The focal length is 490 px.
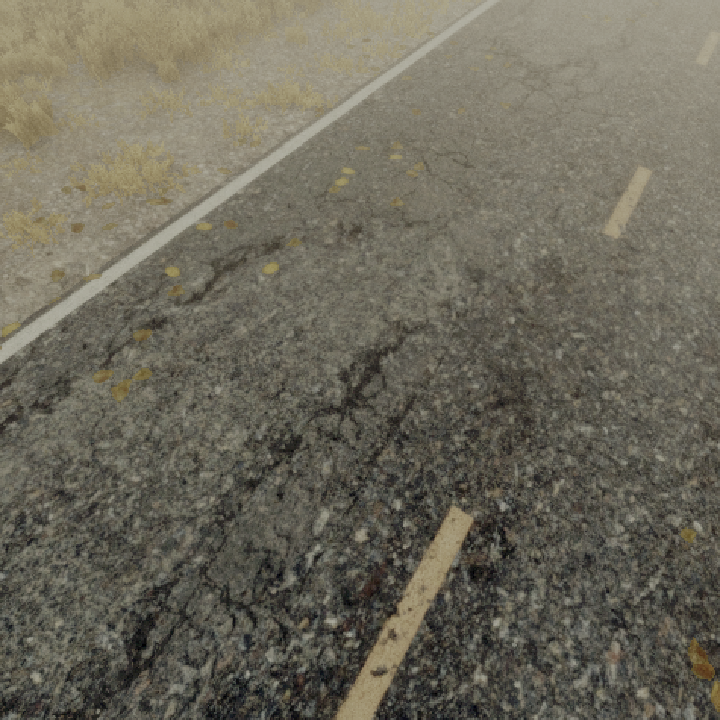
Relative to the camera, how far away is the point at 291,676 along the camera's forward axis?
2.80 m

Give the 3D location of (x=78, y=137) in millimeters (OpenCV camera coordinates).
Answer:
(-3187, -2551, 5828)

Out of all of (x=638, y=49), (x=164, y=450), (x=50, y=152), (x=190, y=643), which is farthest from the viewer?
(x=638, y=49)

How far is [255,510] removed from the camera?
10.9 feet

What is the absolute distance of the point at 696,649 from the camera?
9.53 ft

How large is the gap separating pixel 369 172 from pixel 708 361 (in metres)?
3.93

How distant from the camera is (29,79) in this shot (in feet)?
20.5

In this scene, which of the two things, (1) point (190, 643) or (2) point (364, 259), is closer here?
(1) point (190, 643)

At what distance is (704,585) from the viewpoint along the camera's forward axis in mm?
3125

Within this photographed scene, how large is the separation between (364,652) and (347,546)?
1.99ft

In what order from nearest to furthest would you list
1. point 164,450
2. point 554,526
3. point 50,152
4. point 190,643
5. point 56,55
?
1. point 190,643
2. point 554,526
3. point 164,450
4. point 50,152
5. point 56,55

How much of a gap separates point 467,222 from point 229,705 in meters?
4.42

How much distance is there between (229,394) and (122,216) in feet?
8.54

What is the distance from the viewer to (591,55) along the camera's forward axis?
7250mm

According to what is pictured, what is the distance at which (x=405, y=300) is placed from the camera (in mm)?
4363

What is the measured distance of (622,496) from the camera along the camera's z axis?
135 inches

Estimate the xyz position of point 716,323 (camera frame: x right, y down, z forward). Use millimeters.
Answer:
(3435, -352, 4385)

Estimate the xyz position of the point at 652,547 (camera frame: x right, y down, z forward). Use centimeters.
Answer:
(206, 132, 324)

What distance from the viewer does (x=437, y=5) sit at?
8.22 m

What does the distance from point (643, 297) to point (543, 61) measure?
467 cm

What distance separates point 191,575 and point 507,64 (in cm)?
758

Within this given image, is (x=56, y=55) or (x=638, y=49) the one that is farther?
(x=638, y=49)

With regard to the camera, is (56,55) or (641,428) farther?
(56,55)
